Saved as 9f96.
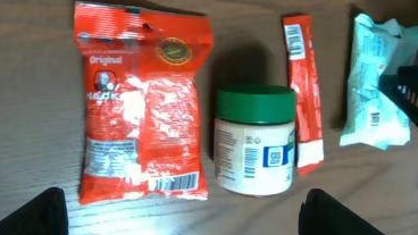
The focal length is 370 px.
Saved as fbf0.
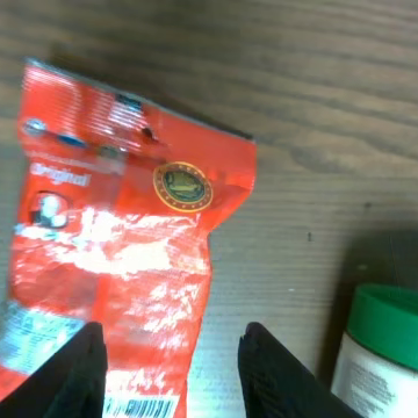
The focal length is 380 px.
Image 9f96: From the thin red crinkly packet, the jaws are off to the right as seen in the photo.
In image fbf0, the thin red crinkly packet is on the left.
